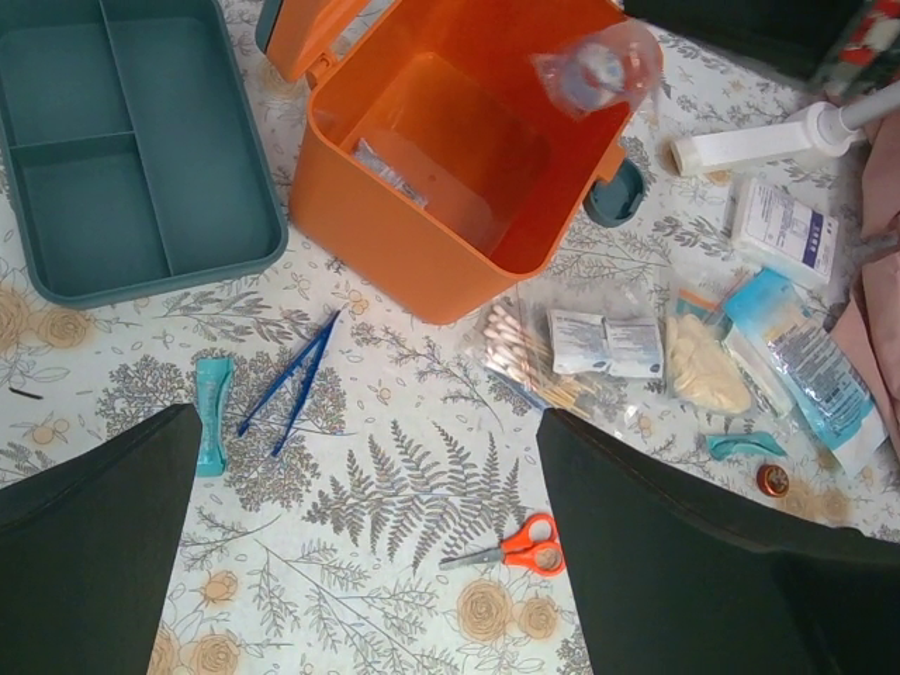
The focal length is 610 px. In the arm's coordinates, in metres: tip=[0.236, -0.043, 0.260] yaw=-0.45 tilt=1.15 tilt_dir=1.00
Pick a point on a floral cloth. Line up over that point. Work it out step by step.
Floral cloth: pixel (312, 591)
Going straight down, the gripper lands at: (271, 471)
Error right in the picture ≈ 0.030 m
Error up in the picture ≈ -0.073 m
Picture right, in the arm's axes = (cos(yaw), sin(yaw)) = (cos(-0.45), sin(-0.45)) = (0.900, -0.435)
Picture up, in the arm's axes = (-sin(yaw), cos(yaw)) = (0.435, 0.900)
Move = error right × picture right + error up × picture up = 0.030 × (0.900, -0.435) + (-0.073) × (0.435, 0.900) = (-0.005, -0.079) m
Target = tip + move = (0.236, -0.043) + (-0.005, -0.079) = (0.231, -0.122) m
Distance to move = √((-0.005)² + (-0.079)²) = 0.079 m
Lined up before the move (within 0.02 m)? 0.079 ≥ 0.02, so no
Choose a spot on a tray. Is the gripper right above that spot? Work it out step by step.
Tray: pixel (146, 210)
Going straight down, the gripper lands at: (271, 471)
Error right in the picture ≈ -0.090 m
Error up in the picture ≈ 0.169 m
Picture right, in the arm's axes = (cos(yaw), sin(yaw)) = (cos(-0.45), sin(-0.45)) = (0.900, -0.435)
Picture up, in the arm's axes = (-sin(yaw), cos(yaw)) = (0.435, 0.900)
Move = error right × picture right + error up × picture up = -0.090 × (0.900, -0.435) + 0.169 × (0.435, 0.900) = (-0.007, 0.191) m
Target = tip + move = (0.236, -0.043) + (-0.007, 0.191) = (0.229, 0.148) m
Distance to move = √((-0.007)² + 0.191²) = 0.191 m
Lined up (within 0.02 m)? 0.191 ≥ 0.02, so no
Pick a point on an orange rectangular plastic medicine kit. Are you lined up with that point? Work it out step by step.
Orange rectangular plastic medicine kit: pixel (432, 92)
Going straight down, the gripper lands at: (271, 471)
Error right in the picture ≈ 0.113 m
Error up in the picture ≈ 0.301 m
Picture right, in the arm's axes = (cos(yaw), sin(yaw)) = (cos(-0.45), sin(-0.45)) = (0.900, -0.435)
Picture up, in the arm's axes = (-sin(yaw), cos(yaw)) = (0.435, 0.900)
Move = error right × picture right + error up × picture up = 0.113 × (0.900, -0.435) + 0.301 × (0.435, 0.900) = (0.233, 0.222) m
Target = tip + move = (0.236, -0.043) + (0.233, 0.222) = (0.469, 0.179) m
Distance to move = √(0.233² + 0.222²) = 0.322 m
Lined up (within 0.02 m)? 0.322 ≥ 0.02, so no
